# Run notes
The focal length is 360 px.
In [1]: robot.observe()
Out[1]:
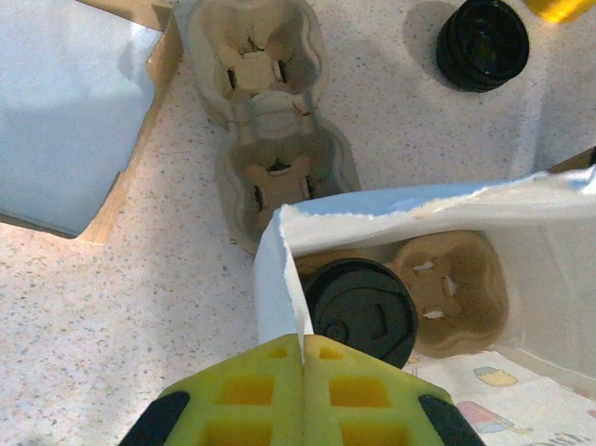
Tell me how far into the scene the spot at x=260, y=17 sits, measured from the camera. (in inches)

12 in

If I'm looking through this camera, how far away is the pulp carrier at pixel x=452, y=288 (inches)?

13 in

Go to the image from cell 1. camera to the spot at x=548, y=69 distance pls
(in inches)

16 in

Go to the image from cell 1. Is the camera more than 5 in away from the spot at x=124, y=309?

yes

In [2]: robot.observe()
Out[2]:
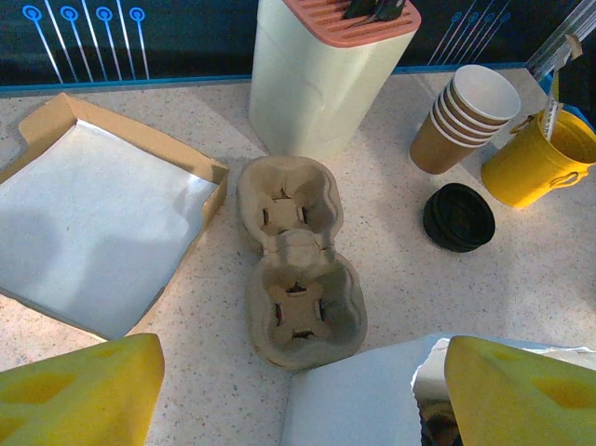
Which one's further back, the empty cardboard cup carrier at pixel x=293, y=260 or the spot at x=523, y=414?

the empty cardboard cup carrier at pixel x=293, y=260

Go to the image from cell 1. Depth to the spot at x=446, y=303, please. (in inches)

13 in

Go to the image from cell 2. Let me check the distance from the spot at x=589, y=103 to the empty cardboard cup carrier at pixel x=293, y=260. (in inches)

14 in

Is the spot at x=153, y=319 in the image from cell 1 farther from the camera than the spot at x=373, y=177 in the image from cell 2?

no

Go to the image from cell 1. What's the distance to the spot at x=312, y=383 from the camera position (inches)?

3 in

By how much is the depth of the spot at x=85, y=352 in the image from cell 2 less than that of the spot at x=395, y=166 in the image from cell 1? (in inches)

11 in

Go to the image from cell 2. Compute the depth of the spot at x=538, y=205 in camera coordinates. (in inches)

22 in

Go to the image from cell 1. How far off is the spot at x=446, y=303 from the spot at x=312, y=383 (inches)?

12 in

